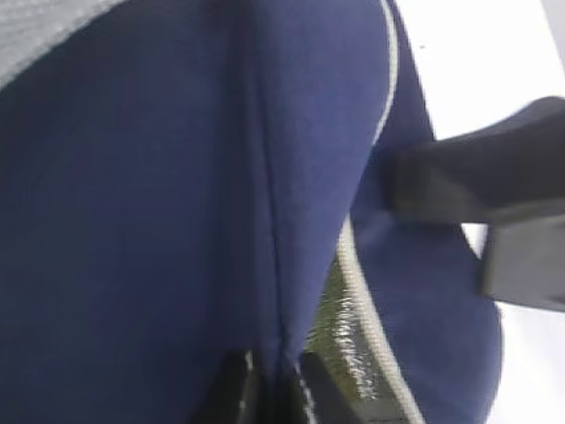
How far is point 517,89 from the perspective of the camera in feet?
2.60

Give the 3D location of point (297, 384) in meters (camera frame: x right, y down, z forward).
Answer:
(0.002, 0.027, 0.101)

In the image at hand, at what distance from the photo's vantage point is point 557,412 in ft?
2.16

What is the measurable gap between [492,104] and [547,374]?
11.53 inches

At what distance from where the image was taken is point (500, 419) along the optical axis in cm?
58.3

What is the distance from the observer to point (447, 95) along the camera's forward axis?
0.67 meters

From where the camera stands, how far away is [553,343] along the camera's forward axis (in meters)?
0.69

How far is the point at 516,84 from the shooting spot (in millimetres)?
795

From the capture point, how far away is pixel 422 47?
0.66 metres

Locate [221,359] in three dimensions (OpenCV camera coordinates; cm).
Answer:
(-1.1, 2.7, 12.0)

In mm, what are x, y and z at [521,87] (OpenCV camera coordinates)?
(286, -149, 802)

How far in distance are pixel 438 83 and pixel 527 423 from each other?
336 millimetres

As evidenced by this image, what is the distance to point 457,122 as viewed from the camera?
0.67 meters

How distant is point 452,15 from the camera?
719 millimetres
